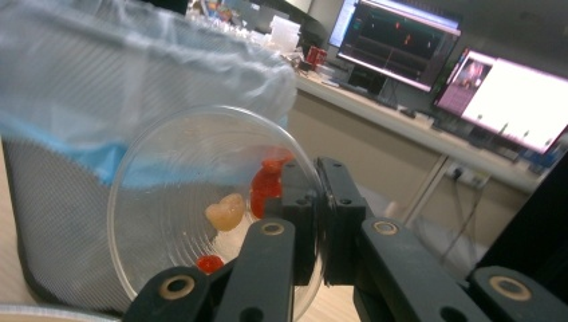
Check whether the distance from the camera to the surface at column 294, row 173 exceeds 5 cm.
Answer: Yes
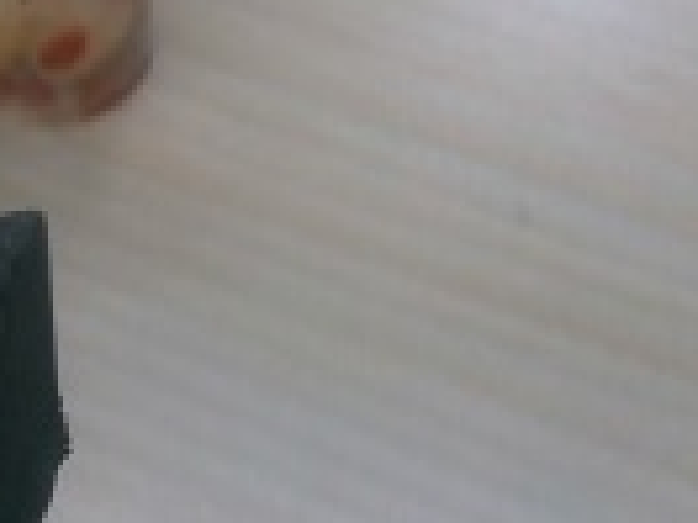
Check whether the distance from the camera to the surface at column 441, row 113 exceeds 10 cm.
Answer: Yes
